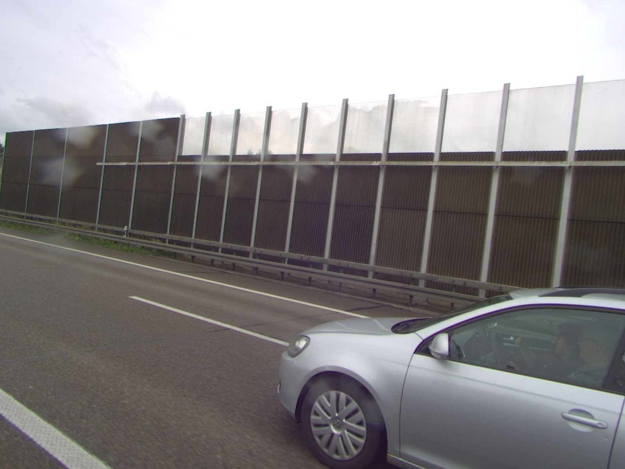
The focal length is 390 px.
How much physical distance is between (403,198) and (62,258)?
39.3 ft

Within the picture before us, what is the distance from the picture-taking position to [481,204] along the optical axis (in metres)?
12.6

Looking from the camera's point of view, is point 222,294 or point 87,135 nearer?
point 222,294

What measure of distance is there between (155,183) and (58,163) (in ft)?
36.5

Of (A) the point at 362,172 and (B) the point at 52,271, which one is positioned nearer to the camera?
(B) the point at 52,271

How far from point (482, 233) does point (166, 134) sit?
17111 mm

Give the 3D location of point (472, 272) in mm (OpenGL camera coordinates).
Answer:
(5269, -1206, -12560)

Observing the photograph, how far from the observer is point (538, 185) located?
11.8 meters

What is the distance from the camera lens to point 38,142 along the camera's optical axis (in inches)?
1170

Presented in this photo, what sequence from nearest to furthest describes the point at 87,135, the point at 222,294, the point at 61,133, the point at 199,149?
the point at 222,294 < the point at 199,149 < the point at 87,135 < the point at 61,133

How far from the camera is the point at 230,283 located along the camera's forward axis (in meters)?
12.6

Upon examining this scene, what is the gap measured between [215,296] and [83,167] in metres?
21.6

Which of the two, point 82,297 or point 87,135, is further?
point 87,135

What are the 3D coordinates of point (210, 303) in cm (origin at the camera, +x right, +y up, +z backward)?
(-223, -146, -847)

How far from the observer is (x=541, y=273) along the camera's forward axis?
11507mm

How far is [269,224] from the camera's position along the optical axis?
17.3m

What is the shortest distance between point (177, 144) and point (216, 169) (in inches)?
138

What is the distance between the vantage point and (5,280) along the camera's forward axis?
26.6 feet

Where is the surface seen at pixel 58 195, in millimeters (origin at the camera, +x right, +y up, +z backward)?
(-17876, 2654, -27600)

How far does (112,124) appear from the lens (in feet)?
80.2

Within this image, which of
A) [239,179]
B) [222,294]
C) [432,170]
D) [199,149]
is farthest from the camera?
[199,149]

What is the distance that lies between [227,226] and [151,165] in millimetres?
6592

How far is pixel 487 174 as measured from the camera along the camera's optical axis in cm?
1255
